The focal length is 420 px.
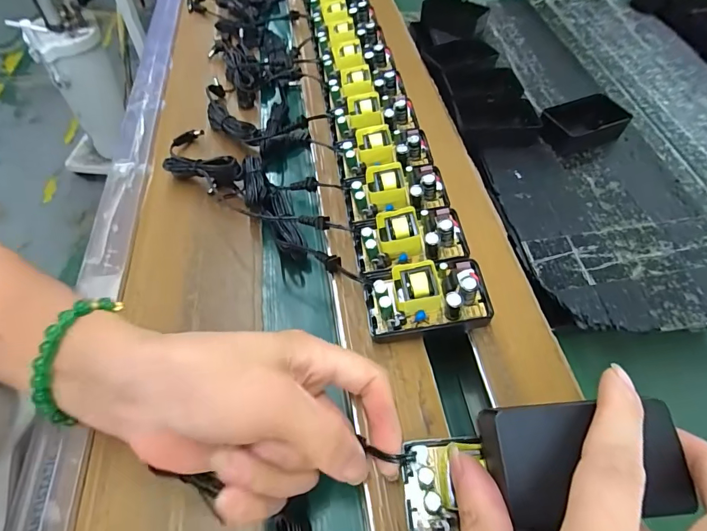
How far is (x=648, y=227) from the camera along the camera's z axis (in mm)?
324

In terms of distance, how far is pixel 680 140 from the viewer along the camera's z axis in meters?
0.387

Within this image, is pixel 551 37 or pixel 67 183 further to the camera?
pixel 67 183

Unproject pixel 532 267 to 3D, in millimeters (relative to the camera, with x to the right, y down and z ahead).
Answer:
(129, 1, 302)

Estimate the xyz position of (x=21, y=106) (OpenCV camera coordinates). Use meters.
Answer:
(-1.328, -0.636, 1.672)

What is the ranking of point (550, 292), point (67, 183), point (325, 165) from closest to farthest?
point (550, 292) → point (325, 165) → point (67, 183)

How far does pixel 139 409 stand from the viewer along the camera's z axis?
0.575 ft

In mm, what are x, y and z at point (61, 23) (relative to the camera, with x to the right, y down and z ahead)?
(-762, -631, 1089)

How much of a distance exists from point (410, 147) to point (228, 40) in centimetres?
34.9

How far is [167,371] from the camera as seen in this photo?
17.4 centimetres

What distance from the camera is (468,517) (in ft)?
0.513

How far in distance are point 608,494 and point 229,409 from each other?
136mm

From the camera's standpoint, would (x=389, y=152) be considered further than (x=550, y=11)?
No

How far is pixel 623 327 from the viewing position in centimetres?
27.7

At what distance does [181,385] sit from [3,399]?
144 mm

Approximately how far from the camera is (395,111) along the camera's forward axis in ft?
1.082

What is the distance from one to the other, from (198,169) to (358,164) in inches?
6.01

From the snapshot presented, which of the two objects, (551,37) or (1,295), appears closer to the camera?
(1,295)

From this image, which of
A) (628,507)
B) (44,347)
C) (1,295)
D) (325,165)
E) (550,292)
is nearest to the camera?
(628,507)

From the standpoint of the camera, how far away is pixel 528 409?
169 mm

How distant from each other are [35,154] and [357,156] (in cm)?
179.6

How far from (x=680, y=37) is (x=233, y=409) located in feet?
2.069

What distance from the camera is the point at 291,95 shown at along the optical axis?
49.1cm
